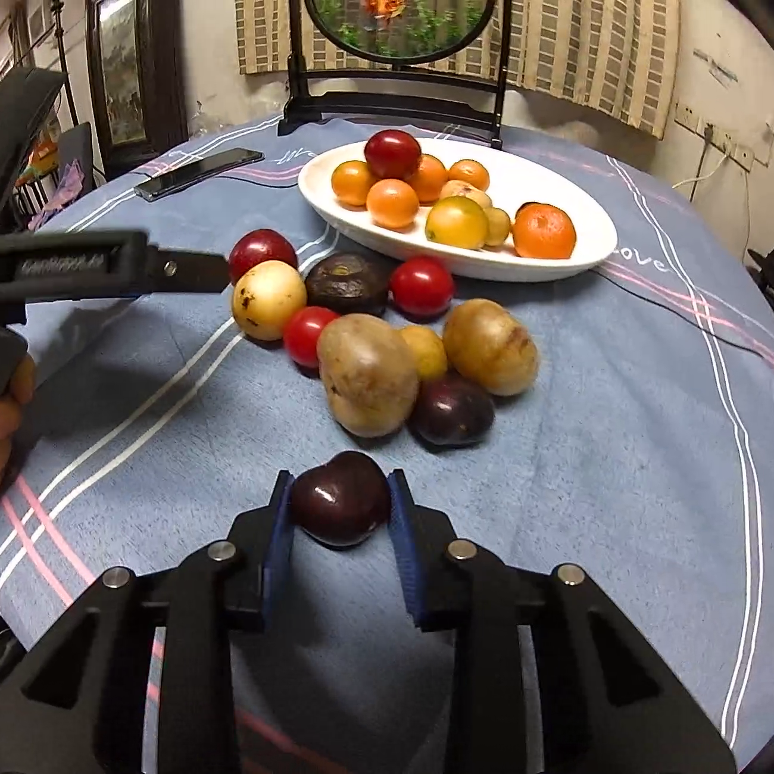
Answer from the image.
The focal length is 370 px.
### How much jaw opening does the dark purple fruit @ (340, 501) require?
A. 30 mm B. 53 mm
A.

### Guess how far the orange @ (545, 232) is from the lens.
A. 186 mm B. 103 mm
A.

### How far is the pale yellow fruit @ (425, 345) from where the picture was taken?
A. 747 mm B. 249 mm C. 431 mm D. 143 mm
D.

